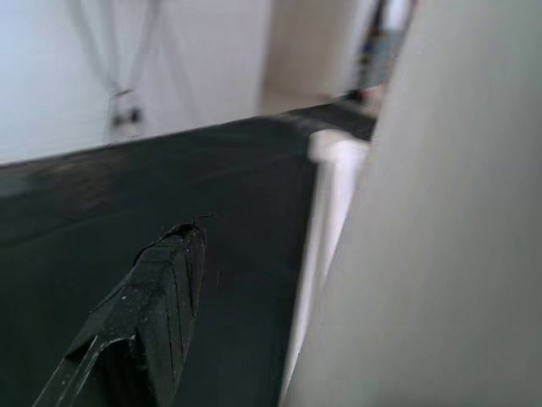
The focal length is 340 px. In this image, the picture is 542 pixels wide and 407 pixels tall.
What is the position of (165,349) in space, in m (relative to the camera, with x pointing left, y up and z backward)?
(0.022, -0.031, -0.070)

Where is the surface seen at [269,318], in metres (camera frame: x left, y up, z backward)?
(0.002, -0.090, -0.261)

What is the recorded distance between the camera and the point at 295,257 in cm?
32.8

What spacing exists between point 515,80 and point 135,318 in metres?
0.078

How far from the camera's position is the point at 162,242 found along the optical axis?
9.0 centimetres

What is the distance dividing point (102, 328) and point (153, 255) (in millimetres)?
22

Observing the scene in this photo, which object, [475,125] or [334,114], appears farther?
[334,114]

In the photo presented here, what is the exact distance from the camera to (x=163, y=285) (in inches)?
2.82

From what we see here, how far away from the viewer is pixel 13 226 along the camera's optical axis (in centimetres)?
29.3

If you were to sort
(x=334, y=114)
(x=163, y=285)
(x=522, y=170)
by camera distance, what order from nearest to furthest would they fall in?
(x=522, y=170), (x=163, y=285), (x=334, y=114)

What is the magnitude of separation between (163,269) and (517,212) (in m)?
0.066

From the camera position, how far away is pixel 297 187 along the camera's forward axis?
0.443 metres

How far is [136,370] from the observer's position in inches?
2.39

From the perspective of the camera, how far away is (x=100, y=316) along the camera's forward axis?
0.065 meters

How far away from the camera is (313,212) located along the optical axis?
0.398 m

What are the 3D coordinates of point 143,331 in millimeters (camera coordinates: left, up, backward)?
(24, -24, -63)

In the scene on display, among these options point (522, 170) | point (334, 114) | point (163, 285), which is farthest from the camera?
point (334, 114)

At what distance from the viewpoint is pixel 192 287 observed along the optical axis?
0.295 ft

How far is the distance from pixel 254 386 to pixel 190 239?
162 millimetres

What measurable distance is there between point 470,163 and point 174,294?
6.3 cm

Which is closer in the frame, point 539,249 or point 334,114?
point 539,249

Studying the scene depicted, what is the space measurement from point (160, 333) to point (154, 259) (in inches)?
0.74
